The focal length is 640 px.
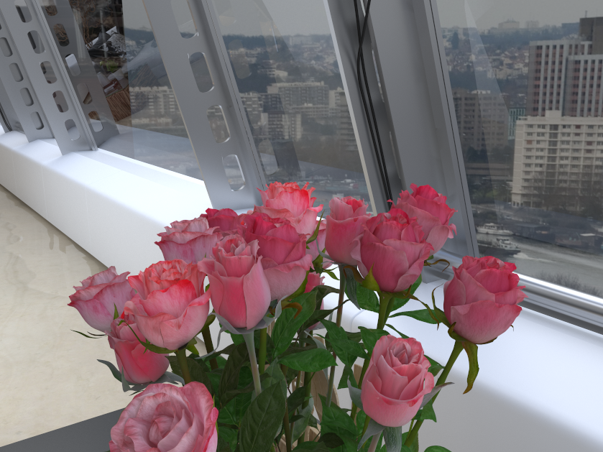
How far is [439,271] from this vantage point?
2448mm

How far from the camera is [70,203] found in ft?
18.7

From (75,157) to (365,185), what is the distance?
14.0ft

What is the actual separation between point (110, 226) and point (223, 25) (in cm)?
205

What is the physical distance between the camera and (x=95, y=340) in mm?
3794

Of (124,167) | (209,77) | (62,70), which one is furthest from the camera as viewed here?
(62,70)

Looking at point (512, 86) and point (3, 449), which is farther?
point (512, 86)

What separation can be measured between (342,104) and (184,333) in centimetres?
242

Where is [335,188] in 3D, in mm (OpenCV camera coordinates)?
(165, -182, 3101)

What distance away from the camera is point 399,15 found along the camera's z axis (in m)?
2.10

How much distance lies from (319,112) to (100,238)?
276 cm

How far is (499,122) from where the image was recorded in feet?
6.80

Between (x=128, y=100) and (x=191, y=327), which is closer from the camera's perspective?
(x=191, y=327)

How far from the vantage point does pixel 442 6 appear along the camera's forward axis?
6.76 ft

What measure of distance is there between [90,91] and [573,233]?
4.93 m

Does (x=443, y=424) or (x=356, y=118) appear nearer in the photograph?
(x=443, y=424)

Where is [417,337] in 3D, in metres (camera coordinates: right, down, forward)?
(0.39, 0.38, 2.15)

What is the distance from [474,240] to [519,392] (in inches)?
30.2

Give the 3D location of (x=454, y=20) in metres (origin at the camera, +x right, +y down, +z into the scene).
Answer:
(0.50, -0.67, 2.04)

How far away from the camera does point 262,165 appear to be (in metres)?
3.64

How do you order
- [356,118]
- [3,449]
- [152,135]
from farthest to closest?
[152,135], [356,118], [3,449]

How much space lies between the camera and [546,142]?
1951 mm

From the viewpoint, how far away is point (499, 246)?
7.64 ft
